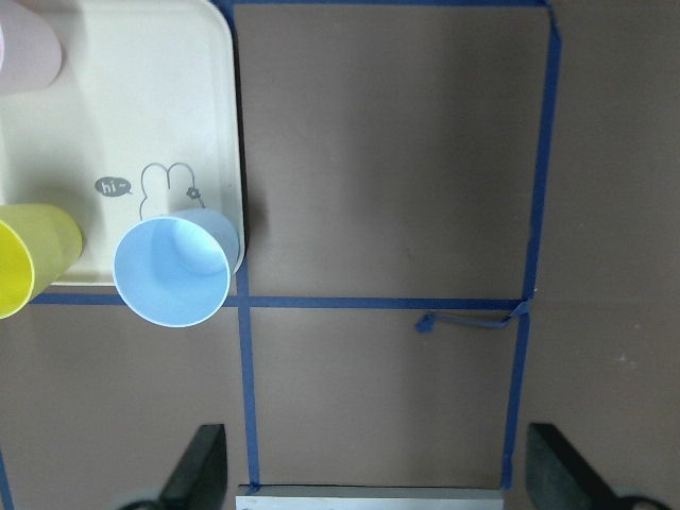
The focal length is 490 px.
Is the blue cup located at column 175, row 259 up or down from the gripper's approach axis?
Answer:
up
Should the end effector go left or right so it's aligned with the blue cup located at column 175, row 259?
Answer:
left
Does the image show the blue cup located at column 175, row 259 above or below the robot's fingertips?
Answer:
above
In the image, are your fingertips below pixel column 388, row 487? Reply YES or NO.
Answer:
NO
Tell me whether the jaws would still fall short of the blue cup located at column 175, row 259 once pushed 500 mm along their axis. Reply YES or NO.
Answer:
NO
